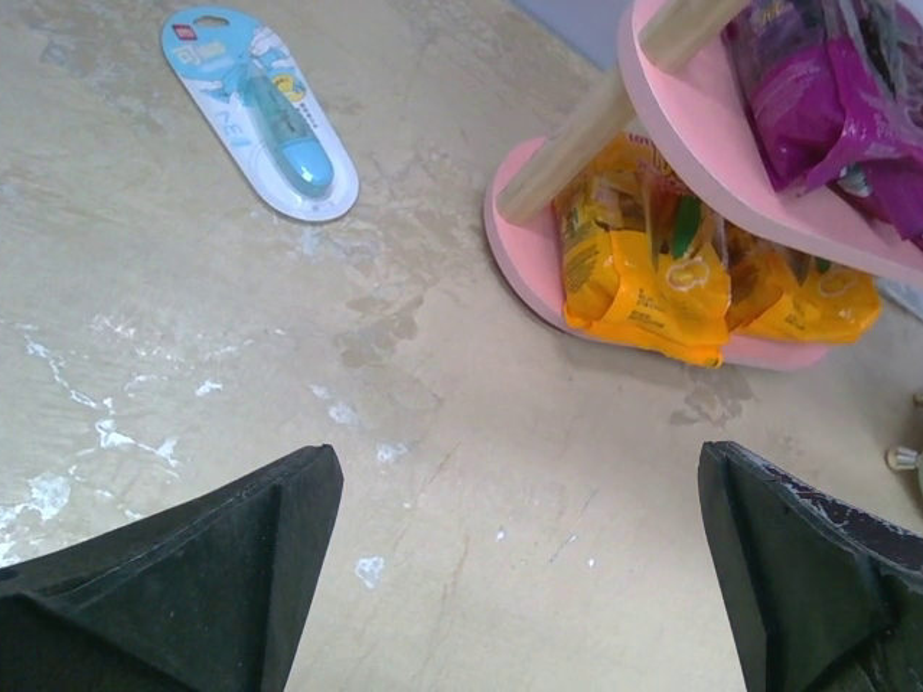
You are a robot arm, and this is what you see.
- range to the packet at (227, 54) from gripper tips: 39.7 centimetres.
